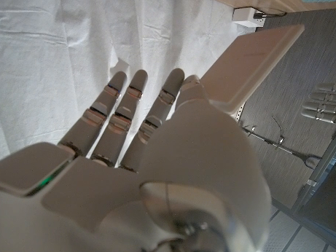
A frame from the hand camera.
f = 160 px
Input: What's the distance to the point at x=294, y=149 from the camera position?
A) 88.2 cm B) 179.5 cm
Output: B)
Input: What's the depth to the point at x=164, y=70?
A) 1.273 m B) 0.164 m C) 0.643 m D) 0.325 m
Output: C)
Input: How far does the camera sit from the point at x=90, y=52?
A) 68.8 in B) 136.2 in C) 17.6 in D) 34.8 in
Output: C)
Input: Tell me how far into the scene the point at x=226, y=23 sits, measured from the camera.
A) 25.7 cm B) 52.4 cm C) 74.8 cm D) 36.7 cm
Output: C)
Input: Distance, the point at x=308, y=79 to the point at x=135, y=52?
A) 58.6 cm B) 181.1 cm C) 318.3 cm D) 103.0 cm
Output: B)
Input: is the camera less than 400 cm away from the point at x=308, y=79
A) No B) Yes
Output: B)
